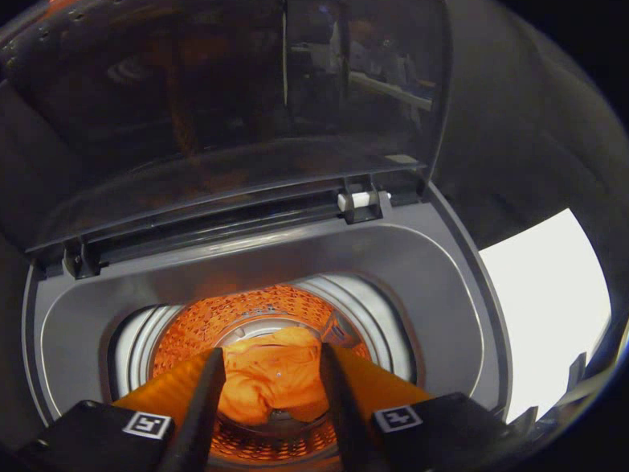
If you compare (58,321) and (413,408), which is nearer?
(413,408)

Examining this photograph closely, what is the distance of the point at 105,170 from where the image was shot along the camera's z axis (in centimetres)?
13.3

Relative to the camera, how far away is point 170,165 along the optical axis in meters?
0.151

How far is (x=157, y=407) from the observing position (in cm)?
6.6

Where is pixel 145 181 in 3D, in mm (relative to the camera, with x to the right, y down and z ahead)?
(-118, -46, 152)

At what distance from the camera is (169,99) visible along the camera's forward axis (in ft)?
0.385

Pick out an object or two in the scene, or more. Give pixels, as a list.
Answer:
- perforated metal drum (246, 315)
- orange garment (270, 379)
- top-loading washing machine (262, 263)

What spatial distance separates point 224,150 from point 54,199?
0.507ft

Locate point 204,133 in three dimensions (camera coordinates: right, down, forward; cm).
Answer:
(-6.8, -7.7, 14.3)

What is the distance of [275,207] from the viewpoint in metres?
0.203

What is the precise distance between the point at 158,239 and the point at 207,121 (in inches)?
4.62

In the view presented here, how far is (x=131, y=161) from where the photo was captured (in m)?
0.137

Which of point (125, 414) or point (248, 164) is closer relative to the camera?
point (125, 414)

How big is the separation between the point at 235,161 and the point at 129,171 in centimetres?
7.8

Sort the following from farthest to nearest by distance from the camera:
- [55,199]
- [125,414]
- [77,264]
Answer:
1. [77,264]
2. [55,199]
3. [125,414]

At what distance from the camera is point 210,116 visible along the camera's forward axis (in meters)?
0.136

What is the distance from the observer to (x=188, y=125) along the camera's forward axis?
13.5 cm

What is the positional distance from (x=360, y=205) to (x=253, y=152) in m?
0.093
